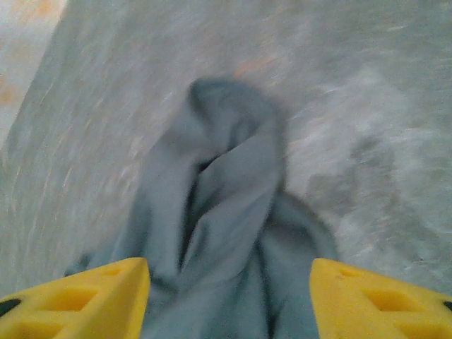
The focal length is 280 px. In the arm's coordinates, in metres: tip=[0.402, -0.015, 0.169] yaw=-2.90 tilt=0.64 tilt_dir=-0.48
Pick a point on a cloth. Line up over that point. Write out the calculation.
Cloth: at (229, 245)
Where the gripper would land: (320, 202)
Gap right in the picture ≈ -0.064 m
Gap up in the picture ≈ -0.036 m
Picture right, in the arm's axes = (cos(yaw), sin(yaw)) = (cos(-2.90), sin(-2.90)) = (-0.971, -0.239)
Picture up, in the arm's axes = (-sin(yaw), cos(yaw)) = (0.239, -0.971)
Move = gap right * picture right + gap up * picture up = -0.064 * (-0.971, -0.239) + (-0.036) * (0.239, -0.971) = (0.054, 0.050) m
Goal = tip + move = (0.402, -0.015) + (0.054, 0.050) = (0.456, 0.035) m
Length of the move = sqrt(0.054^2 + 0.050^2) = 0.074 m
Lined up before the move (within 0.02 m)? 0.074 >= 0.02, so no
